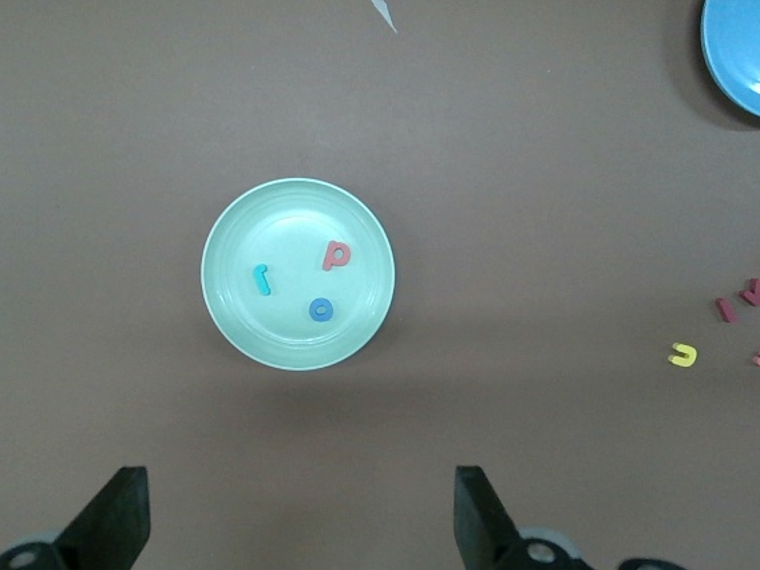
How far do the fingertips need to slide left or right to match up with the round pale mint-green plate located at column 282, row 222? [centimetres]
left 4.6
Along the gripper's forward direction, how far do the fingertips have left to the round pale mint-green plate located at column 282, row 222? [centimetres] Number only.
38.7
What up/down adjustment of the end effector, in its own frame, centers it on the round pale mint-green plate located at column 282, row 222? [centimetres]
up 9.0
